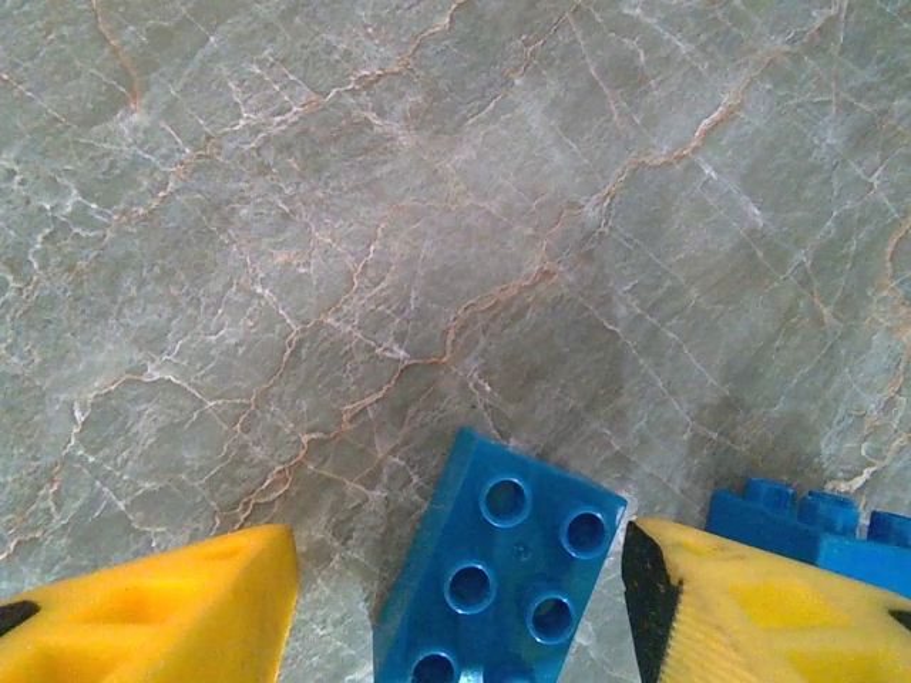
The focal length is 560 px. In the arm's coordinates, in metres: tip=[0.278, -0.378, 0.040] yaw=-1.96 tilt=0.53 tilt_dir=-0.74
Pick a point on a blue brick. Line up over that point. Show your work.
Blue brick: at (501, 575)
Going straight down, the gripper lands at: (451, 543)
Error right in the picture ≈ 0.009 m
Error up in the picture ≈ -0.006 m
Picture right, in the arm's axes = (cos(yaw), sin(yaw)) = (cos(-1.96), sin(-1.96)) = (-0.379, -0.925)
Picture up, in the arm's axes = (-sin(yaw), cos(yaw)) = (0.925, -0.379)
Move = error right × picture right + error up × picture up = 0.009 × (-0.379, -0.925) + (-0.006) × (0.925, -0.379) = (-0.009, -0.006) m
New position = tip + move = (0.278, -0.378) + (-0.009, -0.006) = (0.269, -0.384) m
Length of the move = √((-0.009)² + (-0.006)²) = 0.011 m
Lined up already (within 0.02 m)? 0.011 < 0.02, so yes
